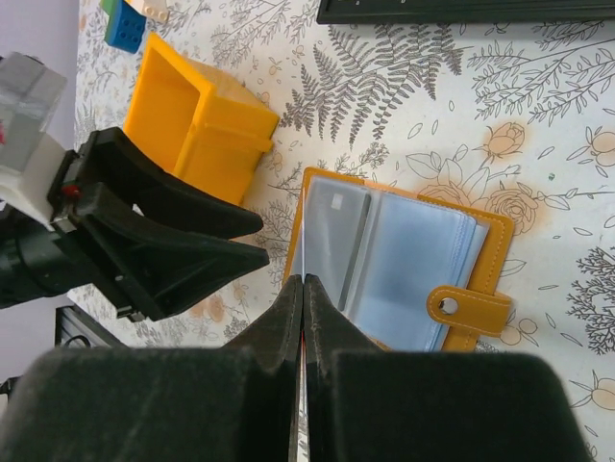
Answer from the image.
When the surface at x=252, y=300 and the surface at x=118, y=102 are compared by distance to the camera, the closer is the surface at x=252, y=300.
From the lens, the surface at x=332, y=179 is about 28.0cm away.
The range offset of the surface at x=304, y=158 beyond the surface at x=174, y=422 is 27.8cm.
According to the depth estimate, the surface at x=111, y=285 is 22.3cm from the camera.
